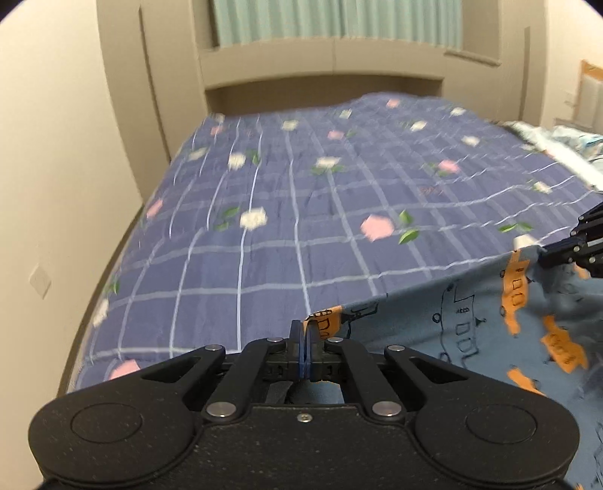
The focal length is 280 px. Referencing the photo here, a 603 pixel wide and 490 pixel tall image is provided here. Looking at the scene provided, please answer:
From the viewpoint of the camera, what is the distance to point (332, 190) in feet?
1.48

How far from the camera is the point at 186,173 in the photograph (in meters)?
0.58

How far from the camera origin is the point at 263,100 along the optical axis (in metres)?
1.43

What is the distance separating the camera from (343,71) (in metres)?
1.25

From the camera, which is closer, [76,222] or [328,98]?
[76,222]

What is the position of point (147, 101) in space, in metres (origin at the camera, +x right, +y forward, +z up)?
(-0.869, 1.185, 0.868)

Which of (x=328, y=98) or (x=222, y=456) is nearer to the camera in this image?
(x=222, y=456)

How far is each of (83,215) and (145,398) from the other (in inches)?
52.73

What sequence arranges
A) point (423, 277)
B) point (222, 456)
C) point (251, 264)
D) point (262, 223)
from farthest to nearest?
1. point (262, 223)
2. point (251, 264)
3. point (423, 277)
4. point (222, 456)

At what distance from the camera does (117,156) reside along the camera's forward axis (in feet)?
4.10

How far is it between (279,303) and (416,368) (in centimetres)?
21.2

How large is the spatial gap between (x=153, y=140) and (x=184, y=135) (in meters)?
0.19

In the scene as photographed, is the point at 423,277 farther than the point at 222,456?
Yes

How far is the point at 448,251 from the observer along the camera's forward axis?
12.77 inches

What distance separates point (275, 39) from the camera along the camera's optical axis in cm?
142.6

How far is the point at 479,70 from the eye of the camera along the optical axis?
1.22 m

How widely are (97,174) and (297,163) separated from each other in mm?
1170

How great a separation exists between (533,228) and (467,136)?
0.43 m

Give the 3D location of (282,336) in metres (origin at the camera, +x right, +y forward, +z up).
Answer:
(-0.022, 0.254, -0.071)

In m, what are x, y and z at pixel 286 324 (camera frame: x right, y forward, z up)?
(-0.019, 0.263, -0.062)

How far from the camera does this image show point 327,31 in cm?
141.3

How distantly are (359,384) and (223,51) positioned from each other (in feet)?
5.16

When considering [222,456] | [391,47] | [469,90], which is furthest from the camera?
[469,90]
